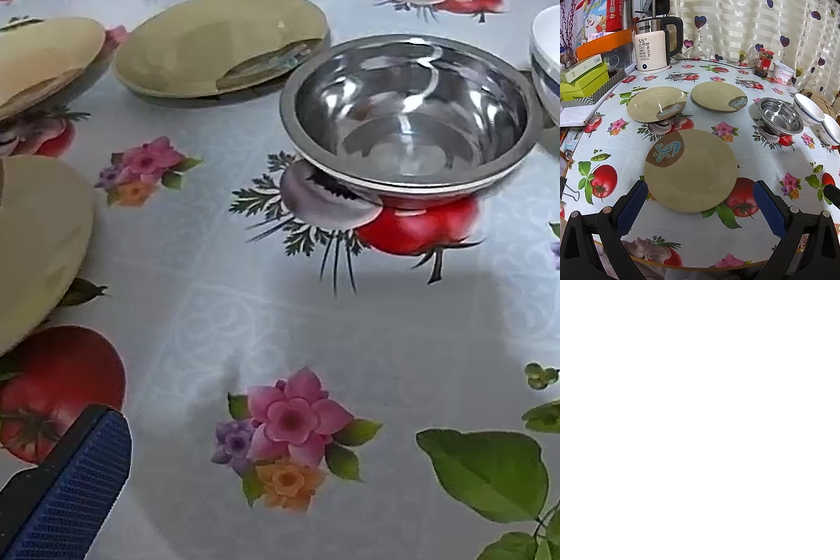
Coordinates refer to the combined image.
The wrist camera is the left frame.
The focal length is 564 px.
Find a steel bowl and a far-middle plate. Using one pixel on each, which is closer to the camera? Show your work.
Steel bowl: pixel (417, 119), depth: about 30.9 cm
Far-middle plate: pixel (220, 45), depth: about 37.3 cm
Depths: 30.9 < 37.3
Closer: steel bowl
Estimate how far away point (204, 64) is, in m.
0.359
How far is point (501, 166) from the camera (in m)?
0.235
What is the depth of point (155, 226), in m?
0.268
